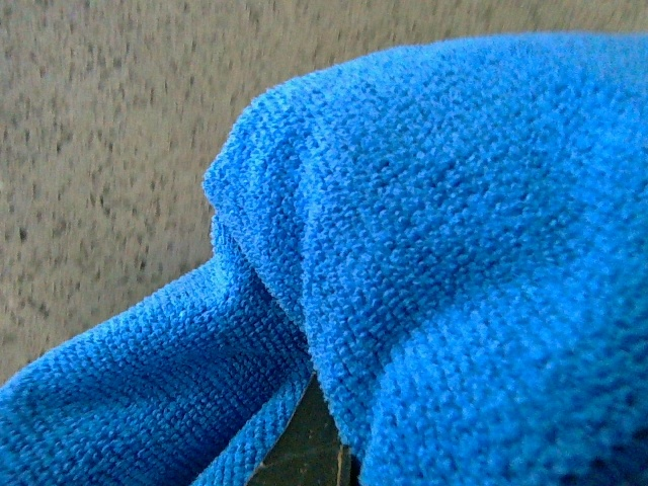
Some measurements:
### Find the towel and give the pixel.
<424, 254>

